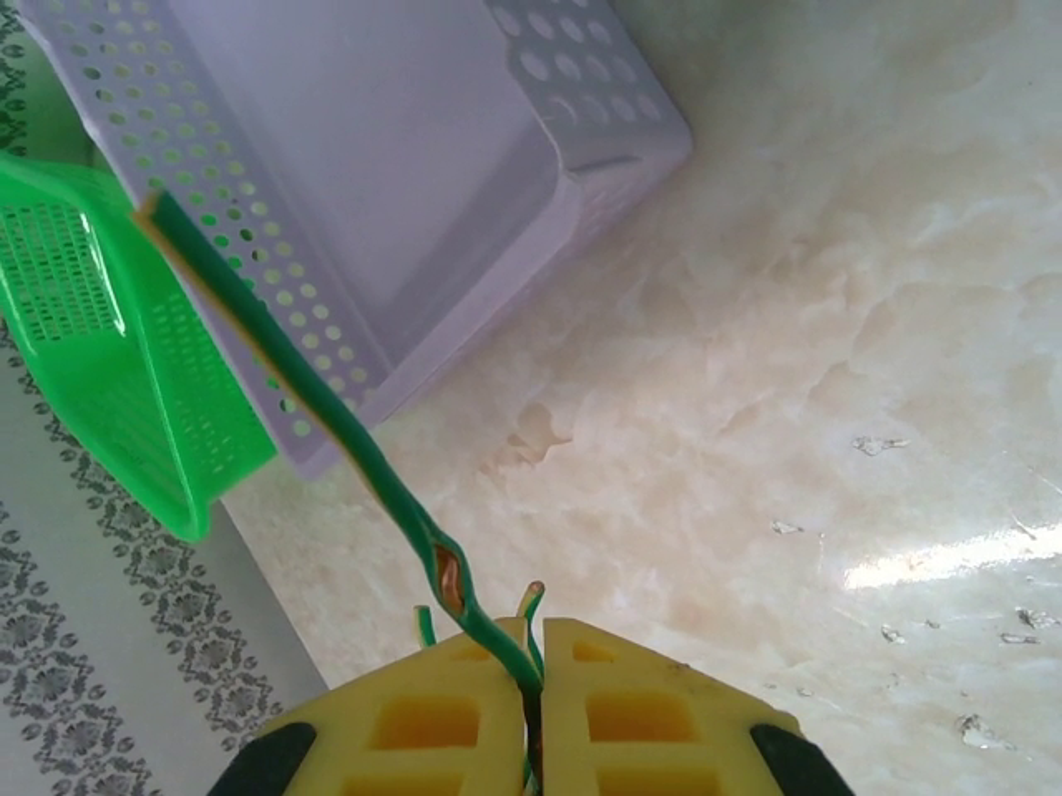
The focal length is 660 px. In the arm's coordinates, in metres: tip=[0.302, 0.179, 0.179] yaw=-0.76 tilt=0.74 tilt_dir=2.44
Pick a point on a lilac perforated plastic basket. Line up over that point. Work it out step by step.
Lilac perforated plastic basket: at (392, 161)
Spot straight below the gripper: (893, 329)
Error right in the picture ≈ -0.238 m
Error up in the picture ≈ 0.030 m
Picture right, in the arm's axes = (cos(yaw), sin(yaw)) = (cos(-0.76), sin(-0.76)) = (0.725, -0.689)
Picture up, in the arm's axes = (-sin(yaw), cos(yaw)) = (0.689, 0.725)
Move = error right × picture right + error up × picture up = -0.238 × (0.725, -0.689) + 0.030 × (0.689, 0.725) = (-0.152, 0.186) m
Goal = tip + move = (0.302, 0.179) + (-0.152, 0.186) = (0.150, 0.365) m
Distance to move = √((-0.152)² + 0.186²) = 0.240 m
Lined up to begin with (within 0.02 m)? 0.240 ≥ 0.02, so no
